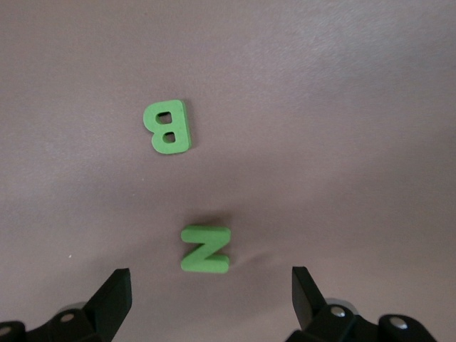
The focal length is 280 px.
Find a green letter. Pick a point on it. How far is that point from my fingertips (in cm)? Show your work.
Where the fingertips would meet: pixel (211, 272), depth ~ 16.4 cm
Green letter: pixel (174, 107), depth ~ 16.0 cm
Ahead = object depth - fingertip depth = 16.0 - 16.4 = -0.4 cm
Right of the fingertips ~ -2.1 cm
Down from the fingertips ~ -9.7 cm
Total distance = sqrt(ahead**2 + right**2 + down**2) = sqrt((-0.4)**2 + (-2.1)**2 + (-9.7)**2) = 9.9 cm
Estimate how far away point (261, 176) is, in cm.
17.6
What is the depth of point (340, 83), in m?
0.164
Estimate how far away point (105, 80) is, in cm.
16.7
